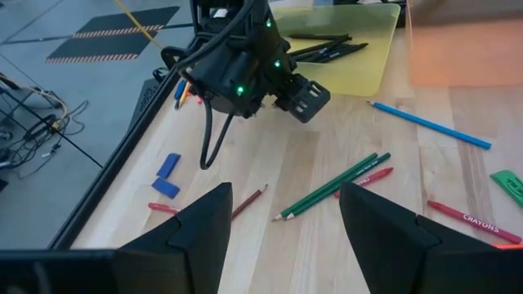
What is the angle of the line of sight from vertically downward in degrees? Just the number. 40
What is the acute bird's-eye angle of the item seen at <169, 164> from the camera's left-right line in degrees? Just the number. 69
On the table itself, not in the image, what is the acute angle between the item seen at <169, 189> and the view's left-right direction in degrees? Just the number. 32
